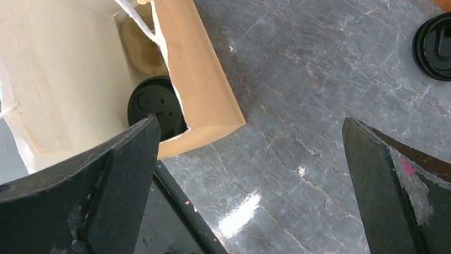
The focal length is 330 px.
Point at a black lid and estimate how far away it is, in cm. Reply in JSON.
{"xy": [449, 42], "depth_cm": 44.0}
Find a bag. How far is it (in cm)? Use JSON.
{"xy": [68, 79], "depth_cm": 30.8}
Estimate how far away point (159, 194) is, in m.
0.476
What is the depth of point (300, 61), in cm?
48.0
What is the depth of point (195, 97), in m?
0.252
